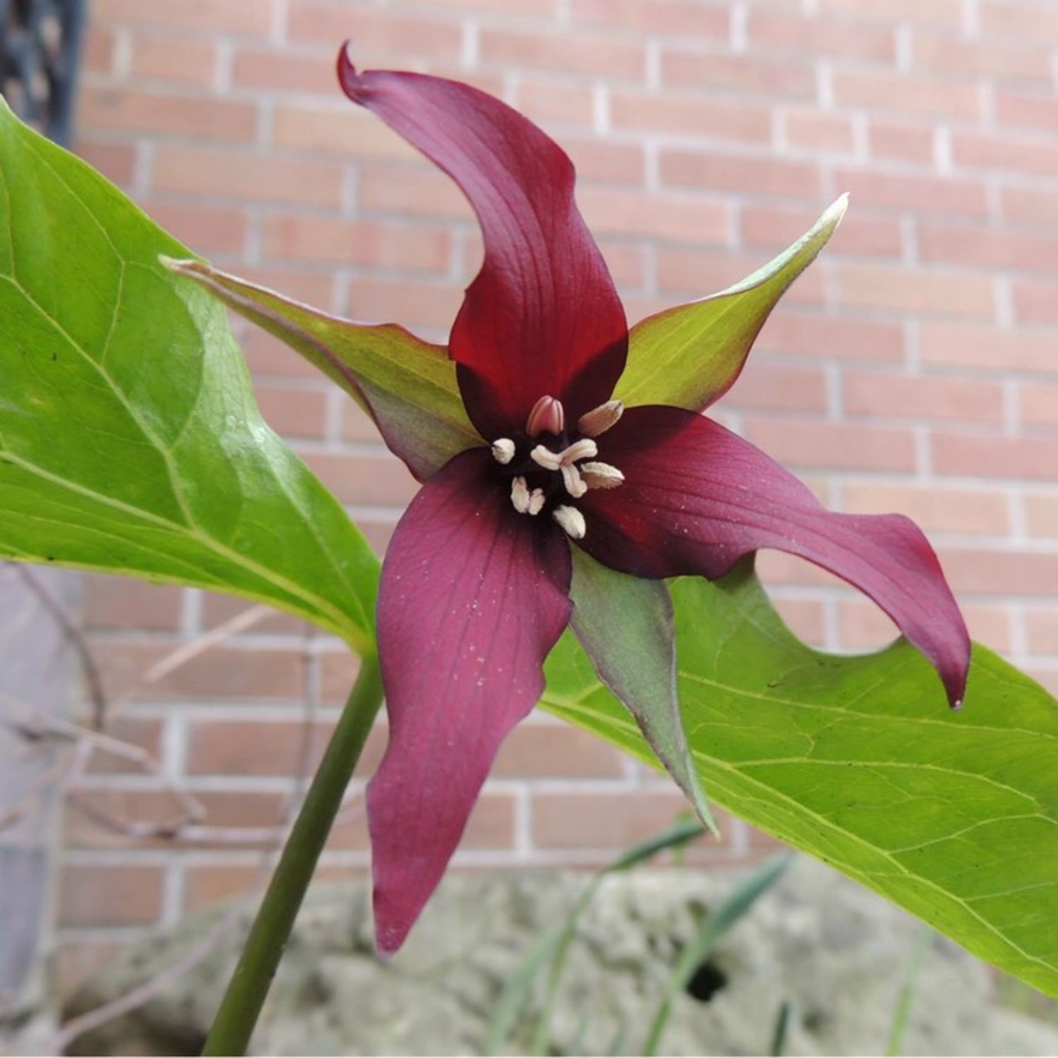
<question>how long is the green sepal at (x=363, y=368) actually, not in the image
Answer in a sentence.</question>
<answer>Lengthwise, the green sepal at (x=363, y=368) comes in at around 1.3 inches.</answer>
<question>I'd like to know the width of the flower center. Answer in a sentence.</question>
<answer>The flower center is roughly 0.5 inches across.</answer>
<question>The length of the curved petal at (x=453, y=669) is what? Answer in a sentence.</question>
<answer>The length of the curved petal at (x=453, y=669) is about 1.7 inches.</answer>
